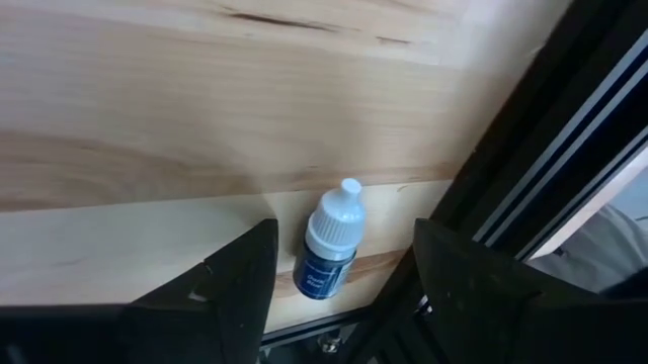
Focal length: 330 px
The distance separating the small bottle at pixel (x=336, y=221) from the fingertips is 1 centimeter.
